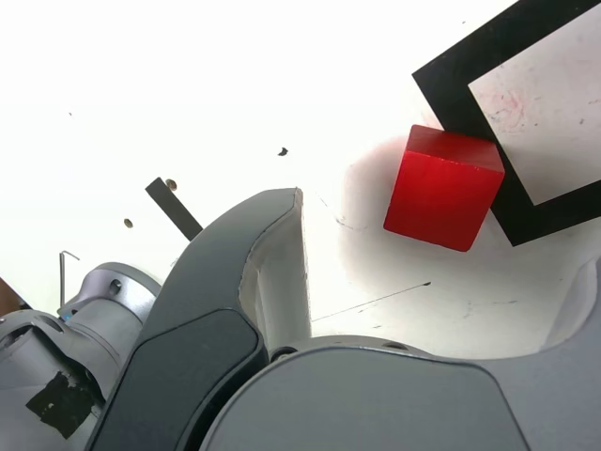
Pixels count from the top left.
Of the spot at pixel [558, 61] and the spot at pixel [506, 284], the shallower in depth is the spot at pixel [558, 61].
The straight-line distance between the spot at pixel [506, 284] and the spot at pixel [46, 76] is 0.32 meters.
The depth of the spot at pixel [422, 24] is 0.16 meters.
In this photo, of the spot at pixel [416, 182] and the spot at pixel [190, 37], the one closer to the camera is the spot at pixel [416, 182].
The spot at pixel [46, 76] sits 0.25 meters from the camera.
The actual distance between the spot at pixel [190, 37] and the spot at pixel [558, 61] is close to 0.18 meters.
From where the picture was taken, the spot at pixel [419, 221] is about 0.16 meters away.
